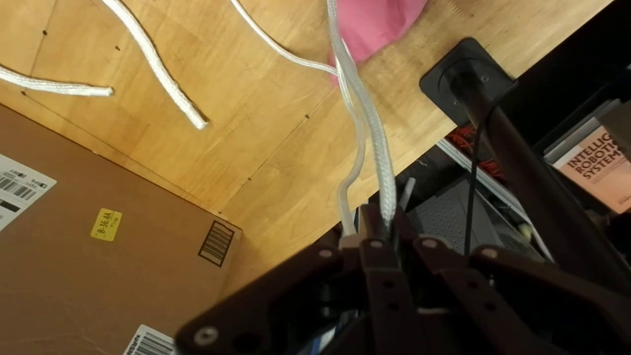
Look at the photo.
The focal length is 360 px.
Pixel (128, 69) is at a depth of 0.454 metres.
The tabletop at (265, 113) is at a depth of 0.471 metres.
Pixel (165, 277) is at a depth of 0.460 metres.
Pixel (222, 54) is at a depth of 0.432 metres.
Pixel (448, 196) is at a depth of 1.359 metres.
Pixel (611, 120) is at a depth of 0.772 metres.
